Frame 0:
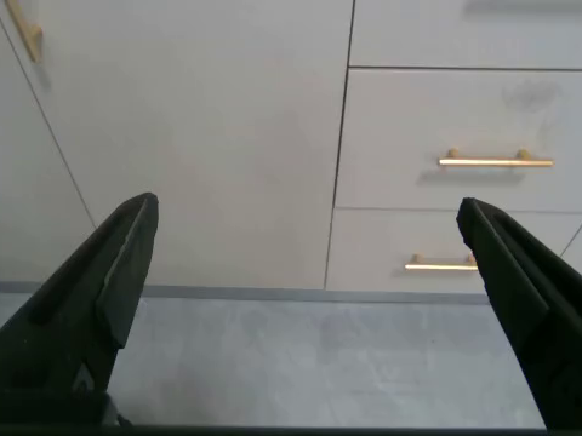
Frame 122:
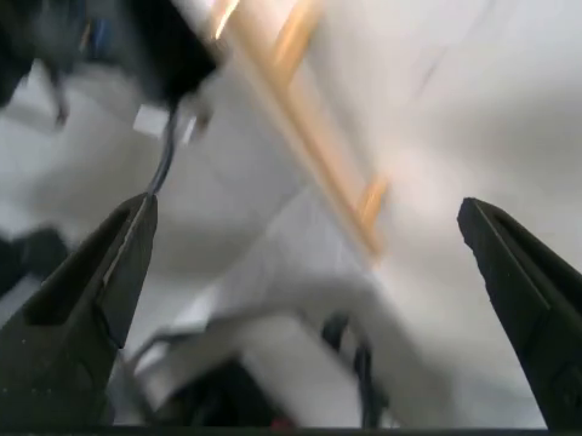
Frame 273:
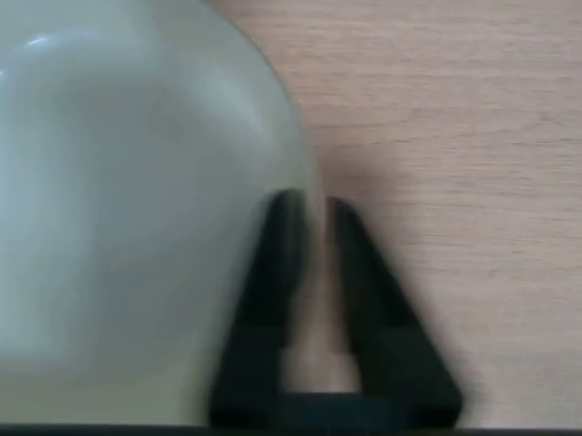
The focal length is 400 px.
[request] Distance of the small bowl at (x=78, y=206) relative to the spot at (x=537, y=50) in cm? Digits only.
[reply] 17.3
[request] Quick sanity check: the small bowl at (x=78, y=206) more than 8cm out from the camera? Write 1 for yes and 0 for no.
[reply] 1
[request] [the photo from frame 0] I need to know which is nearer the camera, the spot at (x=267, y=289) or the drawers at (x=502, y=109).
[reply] drawers at (x=502, y=109)
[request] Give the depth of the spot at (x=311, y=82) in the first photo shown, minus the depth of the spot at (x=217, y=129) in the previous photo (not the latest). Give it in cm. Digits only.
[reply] -24.2
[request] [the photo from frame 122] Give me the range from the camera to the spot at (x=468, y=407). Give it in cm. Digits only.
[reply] 63.8
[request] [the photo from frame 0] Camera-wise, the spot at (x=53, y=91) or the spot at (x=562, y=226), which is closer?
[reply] spot at (x=53, y=91)
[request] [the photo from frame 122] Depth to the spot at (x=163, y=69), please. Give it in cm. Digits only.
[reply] 17.0
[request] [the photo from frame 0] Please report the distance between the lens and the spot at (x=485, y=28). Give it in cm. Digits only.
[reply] 46.1
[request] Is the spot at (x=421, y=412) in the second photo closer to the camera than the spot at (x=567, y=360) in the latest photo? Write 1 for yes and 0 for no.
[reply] 0
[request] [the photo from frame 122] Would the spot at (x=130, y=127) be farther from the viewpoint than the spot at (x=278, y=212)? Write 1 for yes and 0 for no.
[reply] 0
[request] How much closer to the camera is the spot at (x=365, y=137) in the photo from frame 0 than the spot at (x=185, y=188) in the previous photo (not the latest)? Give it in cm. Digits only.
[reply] 21.5
